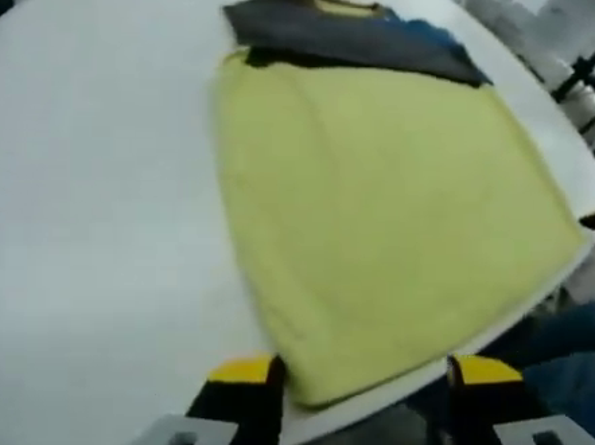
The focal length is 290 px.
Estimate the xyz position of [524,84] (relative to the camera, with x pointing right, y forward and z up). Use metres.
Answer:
(0.444, 0.400, 0.304)

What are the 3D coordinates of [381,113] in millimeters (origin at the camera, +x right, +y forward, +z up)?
(66, 217, 91)

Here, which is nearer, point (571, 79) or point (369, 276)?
point (369, 276)

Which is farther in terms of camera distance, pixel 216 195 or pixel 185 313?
pixel 216 195

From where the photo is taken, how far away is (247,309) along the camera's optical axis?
13.2cm

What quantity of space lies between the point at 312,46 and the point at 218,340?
0.254 m

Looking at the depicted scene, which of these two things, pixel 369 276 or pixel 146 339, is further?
pixel 369 276

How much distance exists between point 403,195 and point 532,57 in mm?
5057

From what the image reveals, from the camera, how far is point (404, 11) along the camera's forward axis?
0.400m

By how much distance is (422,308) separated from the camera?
14.5 centimetres

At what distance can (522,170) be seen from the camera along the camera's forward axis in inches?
9.25

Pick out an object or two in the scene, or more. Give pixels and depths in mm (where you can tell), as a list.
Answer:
- garment (377, 191): 177 mm
- white table (67, 218)

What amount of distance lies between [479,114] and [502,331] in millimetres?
244

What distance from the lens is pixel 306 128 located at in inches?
7.54

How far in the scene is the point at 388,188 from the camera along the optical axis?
180mm

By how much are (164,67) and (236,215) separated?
0.164 metres

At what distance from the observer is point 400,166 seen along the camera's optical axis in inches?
7.56

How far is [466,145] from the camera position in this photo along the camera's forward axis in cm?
22.5
